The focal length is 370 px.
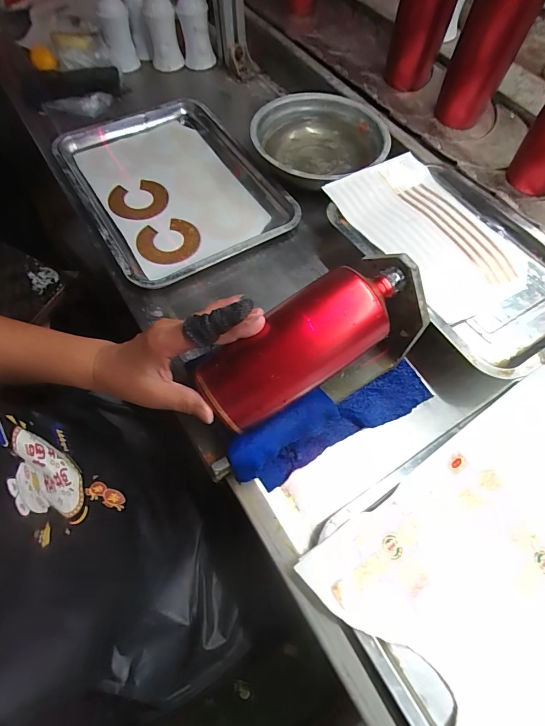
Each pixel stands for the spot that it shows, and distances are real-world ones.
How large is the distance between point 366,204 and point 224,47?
21.42 inches

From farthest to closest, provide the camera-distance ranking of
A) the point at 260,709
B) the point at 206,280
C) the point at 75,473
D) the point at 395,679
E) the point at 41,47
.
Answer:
1. the point at 260,709
2. the point at 41,47
3. the point at 206,280
4. the point at 75,473
5. the point at 395,679

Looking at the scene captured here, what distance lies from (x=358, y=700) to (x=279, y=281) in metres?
0.434

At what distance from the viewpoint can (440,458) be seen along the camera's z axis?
37.2 centimetres

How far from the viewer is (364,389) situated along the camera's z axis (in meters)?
0.412

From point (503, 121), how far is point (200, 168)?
20.21 inches

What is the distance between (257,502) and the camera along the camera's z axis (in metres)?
0.360

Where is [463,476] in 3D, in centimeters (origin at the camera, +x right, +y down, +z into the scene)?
(19.2, 11.4, 37.1)

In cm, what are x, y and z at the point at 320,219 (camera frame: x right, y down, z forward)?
(7.1, -21.1, 54.2)

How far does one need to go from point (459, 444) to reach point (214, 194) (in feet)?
1.571

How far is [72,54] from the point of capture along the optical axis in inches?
27.48

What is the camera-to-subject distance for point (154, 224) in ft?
1.734

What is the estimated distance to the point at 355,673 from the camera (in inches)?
11.92

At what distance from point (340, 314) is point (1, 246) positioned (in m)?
0.743

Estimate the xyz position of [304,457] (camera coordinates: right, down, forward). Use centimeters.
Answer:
(3.2, 9.7, 37.9)

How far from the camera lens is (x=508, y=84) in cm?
63.7

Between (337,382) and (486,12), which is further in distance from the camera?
(486,12)

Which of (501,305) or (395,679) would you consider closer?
(395,679)

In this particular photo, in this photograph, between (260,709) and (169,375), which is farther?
(260,709)

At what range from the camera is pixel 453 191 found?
508 mm

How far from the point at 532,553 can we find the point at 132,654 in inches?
14.61

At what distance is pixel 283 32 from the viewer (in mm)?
756

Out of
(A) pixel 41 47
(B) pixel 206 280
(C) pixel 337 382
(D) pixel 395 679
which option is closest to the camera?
(D) pixel 395 679
